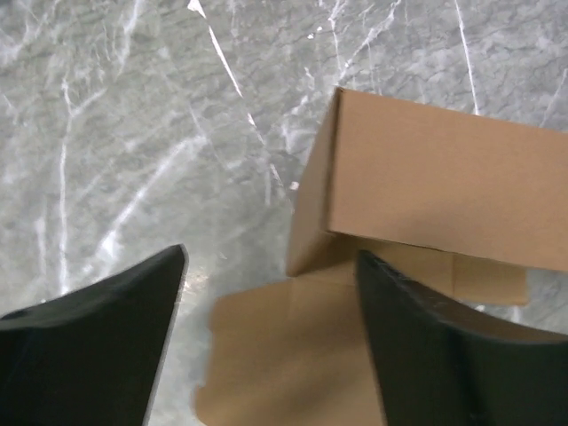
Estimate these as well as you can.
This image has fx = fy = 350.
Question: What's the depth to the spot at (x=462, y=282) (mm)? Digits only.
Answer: 222

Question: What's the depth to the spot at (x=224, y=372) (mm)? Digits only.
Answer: 197

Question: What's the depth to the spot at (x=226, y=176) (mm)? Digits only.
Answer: 228

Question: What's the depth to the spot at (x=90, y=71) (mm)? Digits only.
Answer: 239

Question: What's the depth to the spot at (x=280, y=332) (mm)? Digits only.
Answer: 204

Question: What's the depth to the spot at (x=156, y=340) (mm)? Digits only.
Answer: 121

